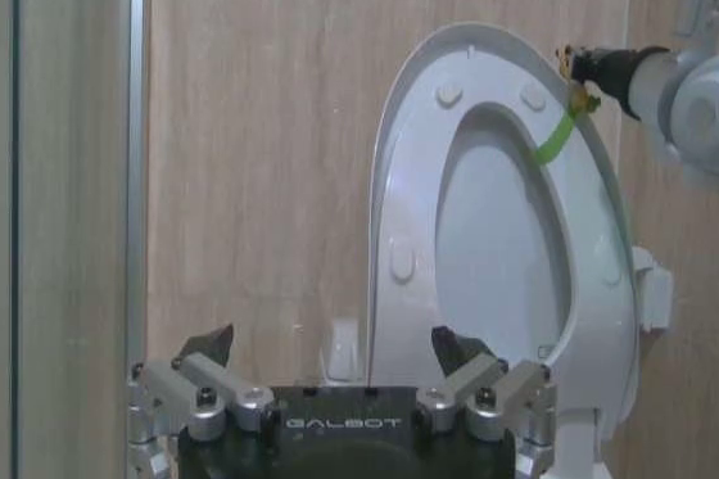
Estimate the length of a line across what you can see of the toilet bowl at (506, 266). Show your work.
Actual size ~ 38.4 cm
Edges: (369, 264), (633, 268)
Apparent size = sqrt((633 - 369)**2 + (268 - 264)**2) = 264 px
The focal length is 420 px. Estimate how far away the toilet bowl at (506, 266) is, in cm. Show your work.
Depth = focal length * actual size / apparent size = 420 * 38.4 / 264 = 61.1 cm
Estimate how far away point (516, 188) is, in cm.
65.9
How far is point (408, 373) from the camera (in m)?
0.545
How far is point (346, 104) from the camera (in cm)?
88.8
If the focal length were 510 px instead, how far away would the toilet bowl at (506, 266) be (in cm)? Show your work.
Depth = focal length * actual size / apparent size = 510 * 38.4 / 264 = 74.2 cm
